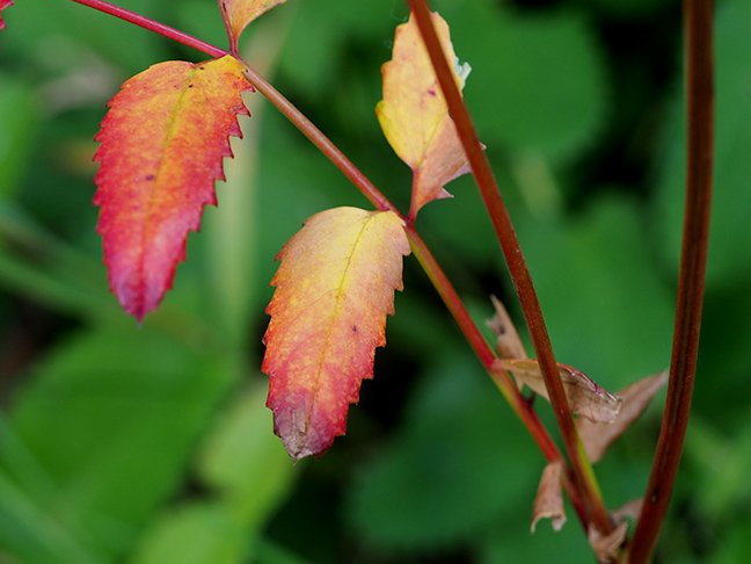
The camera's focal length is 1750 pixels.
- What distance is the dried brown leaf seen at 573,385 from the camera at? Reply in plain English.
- The dried brown leaf seen at 573,385 sits 191 millimeters from the camera.
